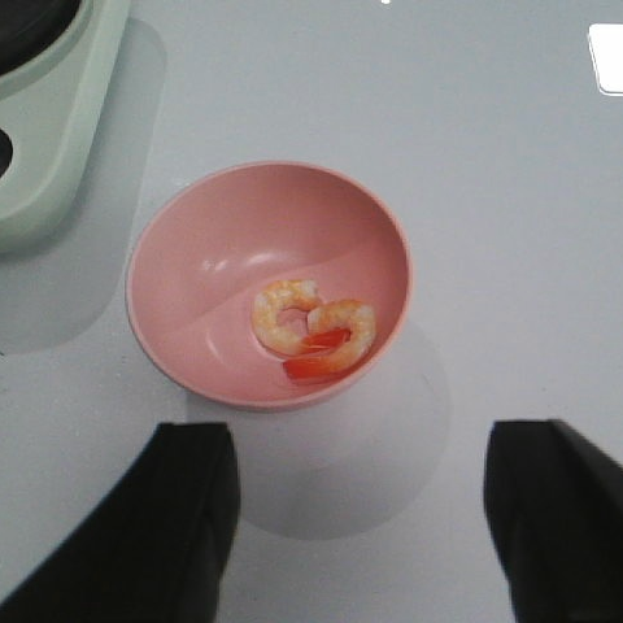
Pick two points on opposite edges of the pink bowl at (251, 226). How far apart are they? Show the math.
Physical size: about 13.3 cm
Opposite edges: (127, 286), (410, 286)
Size in the image = 410 - 127 = 283 px
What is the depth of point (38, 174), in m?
0.331
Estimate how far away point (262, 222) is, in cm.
35.1
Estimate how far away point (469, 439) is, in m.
0.327
